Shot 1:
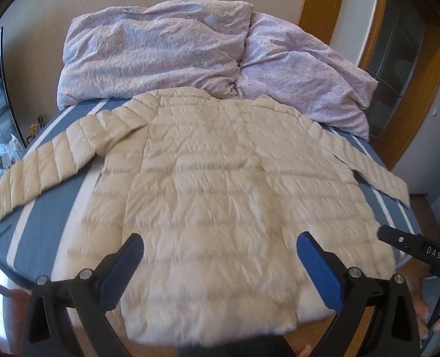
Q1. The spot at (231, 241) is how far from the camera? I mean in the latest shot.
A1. ~0.208 metres

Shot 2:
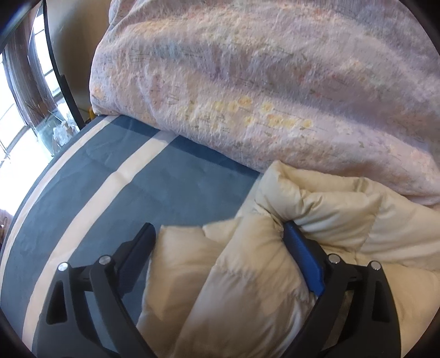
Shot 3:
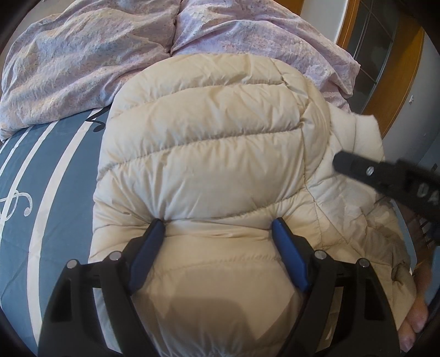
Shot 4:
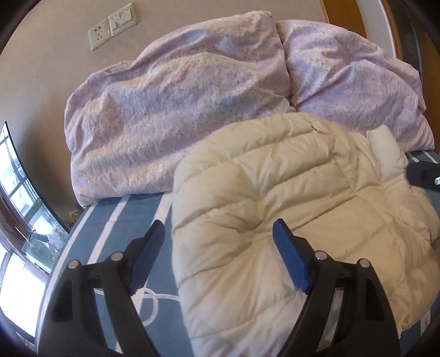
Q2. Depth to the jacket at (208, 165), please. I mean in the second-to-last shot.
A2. ~0.098 metres

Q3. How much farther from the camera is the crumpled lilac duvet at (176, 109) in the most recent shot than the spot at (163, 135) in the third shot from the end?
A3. 0.106 metres

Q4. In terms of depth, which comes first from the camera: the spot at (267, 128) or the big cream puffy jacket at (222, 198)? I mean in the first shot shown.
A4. the big cream puffy jacket at (222, 198)

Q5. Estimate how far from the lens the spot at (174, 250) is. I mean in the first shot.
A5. ~0.192 metres

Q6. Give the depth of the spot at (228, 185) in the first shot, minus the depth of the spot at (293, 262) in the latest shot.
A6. 0.192 metres

